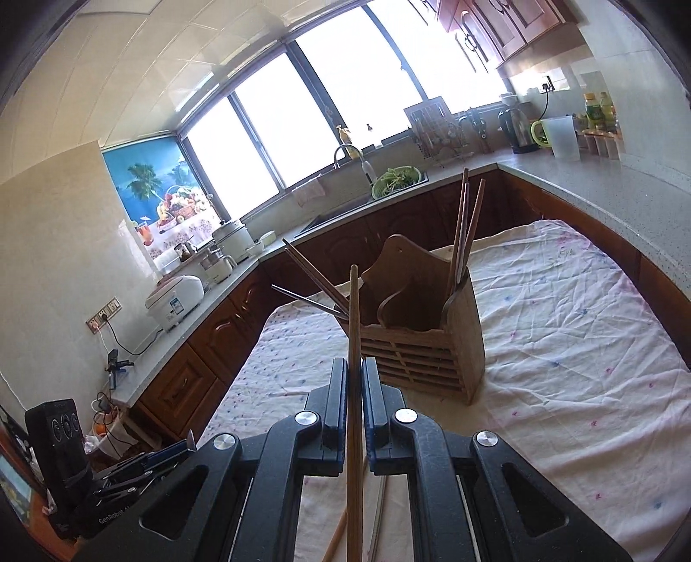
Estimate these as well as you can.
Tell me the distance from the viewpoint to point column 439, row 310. Around 28.1 centimeters.
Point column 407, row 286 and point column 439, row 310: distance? roughly 4.5 centimeters
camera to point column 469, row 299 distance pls It's roughly 24.3 centimeters from the lens.
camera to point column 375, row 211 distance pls Looks like 125.2 centimeters.
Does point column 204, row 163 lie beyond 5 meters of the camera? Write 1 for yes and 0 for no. 0
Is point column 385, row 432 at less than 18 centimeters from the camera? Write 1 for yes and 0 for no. 1
